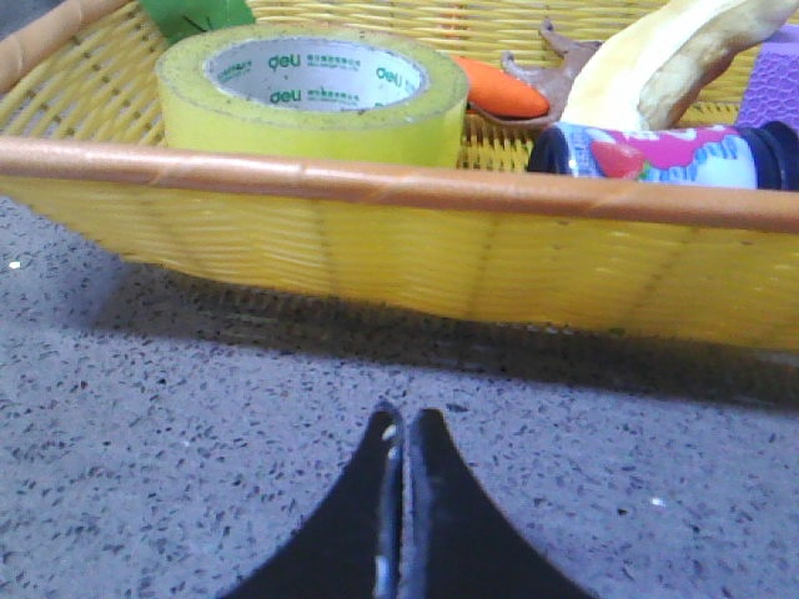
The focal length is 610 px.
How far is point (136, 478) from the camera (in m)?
0.151
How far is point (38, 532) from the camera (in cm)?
13.9
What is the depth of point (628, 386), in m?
0.187
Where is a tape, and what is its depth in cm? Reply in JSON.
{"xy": [312, 92], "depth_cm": 26.8}
